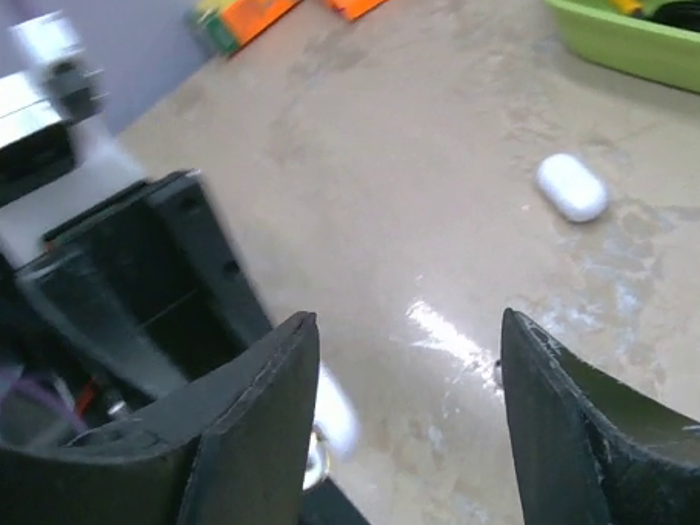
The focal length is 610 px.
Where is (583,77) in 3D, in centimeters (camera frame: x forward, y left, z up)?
(54.2, -21.8, 17.3)

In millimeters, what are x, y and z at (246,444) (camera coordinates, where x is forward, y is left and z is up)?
(86, 14, -25)

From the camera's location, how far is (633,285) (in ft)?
1.404

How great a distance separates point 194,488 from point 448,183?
0.488 metres

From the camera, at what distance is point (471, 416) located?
1.390 ft

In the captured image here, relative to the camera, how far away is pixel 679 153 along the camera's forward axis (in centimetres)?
46.8

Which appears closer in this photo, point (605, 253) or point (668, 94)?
point (605, 253)

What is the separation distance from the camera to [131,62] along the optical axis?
0.753 meters

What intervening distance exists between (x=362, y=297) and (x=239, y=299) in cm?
25.2

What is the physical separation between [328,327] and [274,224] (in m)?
0.130

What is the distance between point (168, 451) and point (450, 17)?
0.662m

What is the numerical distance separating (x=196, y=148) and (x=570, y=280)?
428 mm

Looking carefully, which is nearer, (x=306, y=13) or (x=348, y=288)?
(x=348, y=288)

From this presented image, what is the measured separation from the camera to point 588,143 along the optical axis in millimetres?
503

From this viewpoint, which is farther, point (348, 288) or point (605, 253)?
point (348, 288)

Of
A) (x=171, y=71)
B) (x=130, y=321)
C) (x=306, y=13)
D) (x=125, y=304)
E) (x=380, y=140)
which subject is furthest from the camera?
(x=171, y=71)

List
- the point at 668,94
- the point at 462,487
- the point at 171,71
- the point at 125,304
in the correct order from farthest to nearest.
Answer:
the point at 171,71
the point at 668,94
the point at 462,487
the point at 125,304

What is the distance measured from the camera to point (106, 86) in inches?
29.60

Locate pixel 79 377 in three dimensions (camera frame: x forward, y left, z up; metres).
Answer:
(0.502, 0.213, -0.091)

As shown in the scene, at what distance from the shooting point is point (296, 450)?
0.119 m

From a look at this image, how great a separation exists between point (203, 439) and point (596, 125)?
20.28 inches

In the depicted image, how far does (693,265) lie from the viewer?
0.419 metres

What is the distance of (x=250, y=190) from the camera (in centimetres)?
61.5
